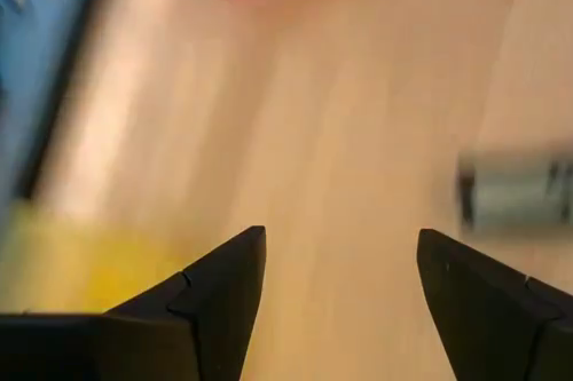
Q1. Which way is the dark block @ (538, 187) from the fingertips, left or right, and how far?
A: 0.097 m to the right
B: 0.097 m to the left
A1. A

